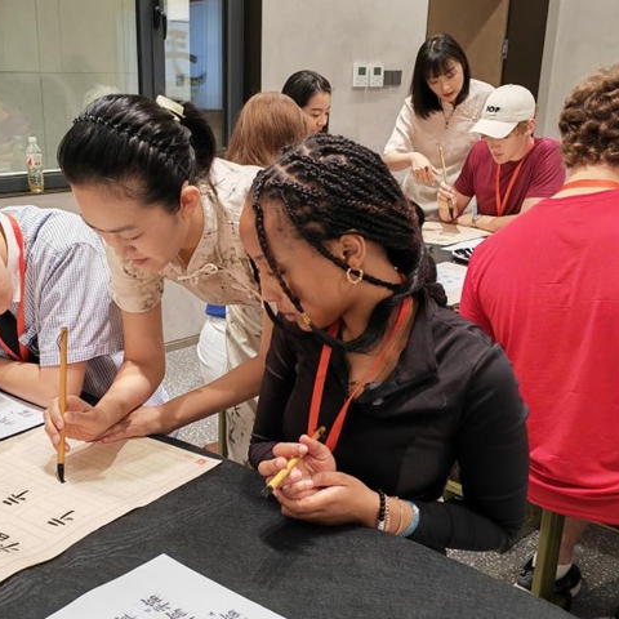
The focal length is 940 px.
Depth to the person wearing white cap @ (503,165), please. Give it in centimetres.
About 338.0cm.
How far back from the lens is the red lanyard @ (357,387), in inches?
Estimated at 55.4in.
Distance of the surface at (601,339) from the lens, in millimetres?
About 1838mm.
